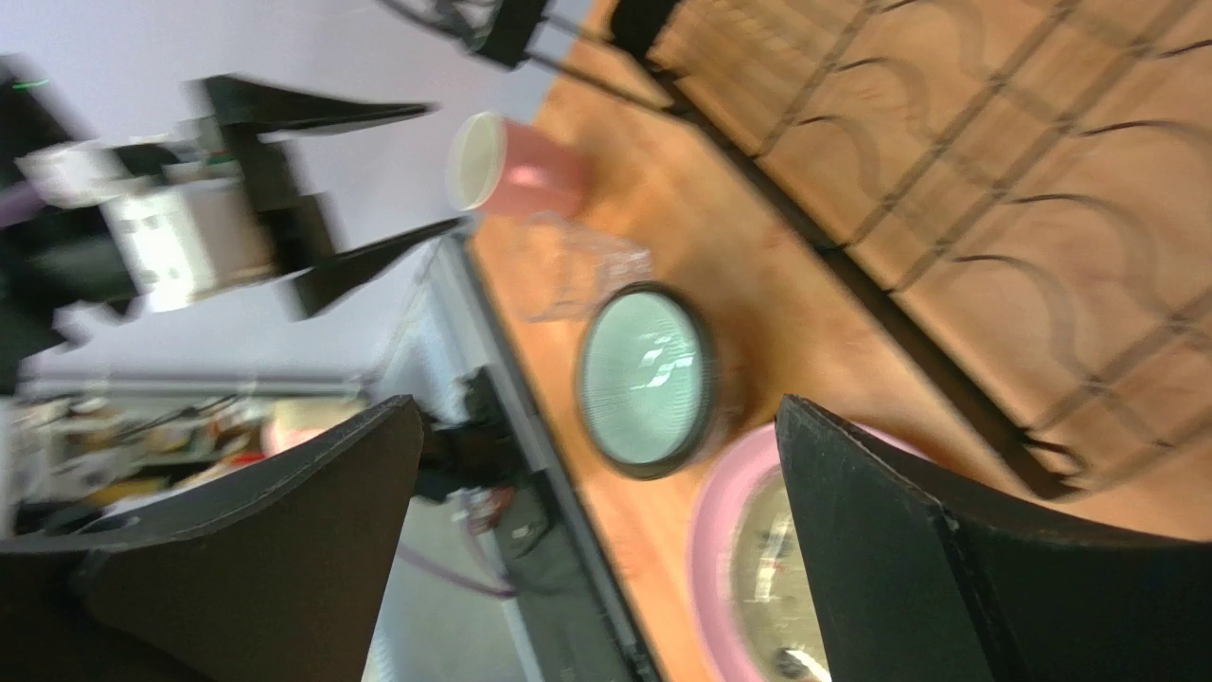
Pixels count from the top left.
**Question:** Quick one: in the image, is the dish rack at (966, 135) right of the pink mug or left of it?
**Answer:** Right

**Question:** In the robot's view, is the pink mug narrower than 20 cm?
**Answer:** Yes

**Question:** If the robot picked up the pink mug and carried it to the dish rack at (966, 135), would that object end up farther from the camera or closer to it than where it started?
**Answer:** Closer

